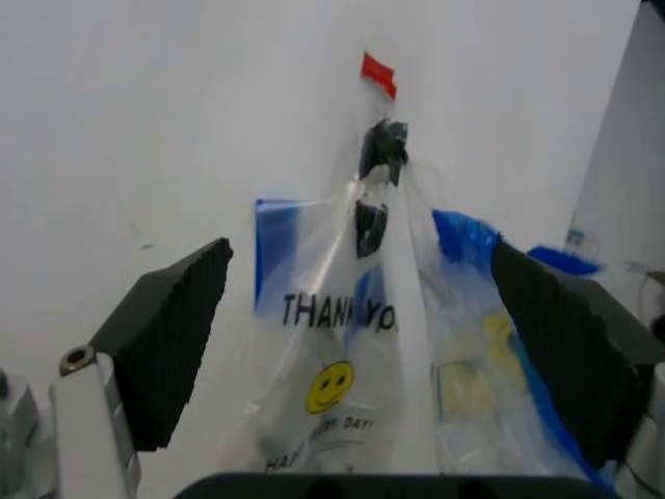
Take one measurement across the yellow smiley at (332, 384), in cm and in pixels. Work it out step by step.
Real span ≈ 8.5 cm
Opposite edges: (307, 409), (352, 365)
Span in the image = √((352 - 307)² + (409 - 365)²) = 63 px
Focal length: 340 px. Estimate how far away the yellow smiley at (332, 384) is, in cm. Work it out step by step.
Depth = focal length × real span / span in the image = 340 × 8.5 / 63 = 45.9 cm
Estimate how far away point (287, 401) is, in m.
0.42
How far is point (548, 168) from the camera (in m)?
0.62
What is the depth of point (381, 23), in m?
0.44
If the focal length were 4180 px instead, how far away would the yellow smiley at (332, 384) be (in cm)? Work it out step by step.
Depth = focal length × real span / span in the image = 4180 × 8.5 / 63 = 564.0 cm
